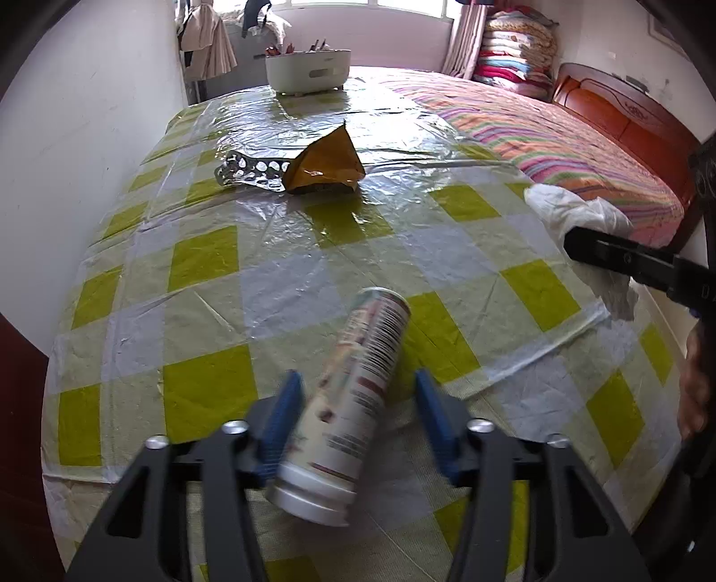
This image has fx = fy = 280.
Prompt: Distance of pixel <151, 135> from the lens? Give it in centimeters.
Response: 61.6

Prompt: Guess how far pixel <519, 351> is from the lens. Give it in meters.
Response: 0.138

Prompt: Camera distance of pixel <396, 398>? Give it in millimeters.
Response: 123

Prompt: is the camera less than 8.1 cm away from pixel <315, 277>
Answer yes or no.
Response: No

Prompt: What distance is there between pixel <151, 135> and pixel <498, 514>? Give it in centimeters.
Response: 114.0

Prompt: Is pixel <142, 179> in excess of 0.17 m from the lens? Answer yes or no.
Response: Yes

